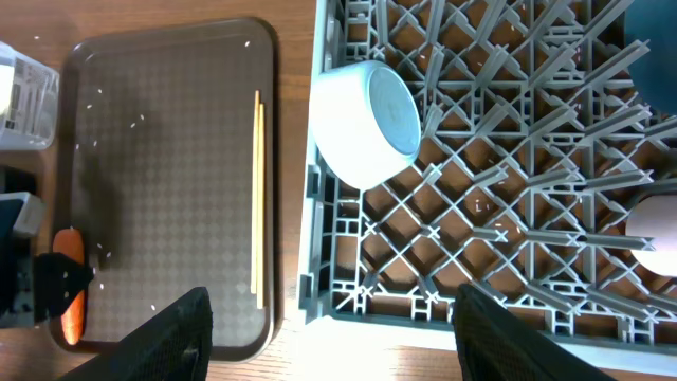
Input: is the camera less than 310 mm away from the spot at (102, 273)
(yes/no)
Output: no
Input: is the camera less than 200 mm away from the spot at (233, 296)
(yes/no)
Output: no
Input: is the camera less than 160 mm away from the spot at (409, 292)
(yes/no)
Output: no
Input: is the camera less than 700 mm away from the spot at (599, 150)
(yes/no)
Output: yes
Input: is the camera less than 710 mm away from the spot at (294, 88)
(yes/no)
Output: yes
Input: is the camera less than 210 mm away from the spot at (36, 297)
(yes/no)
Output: no
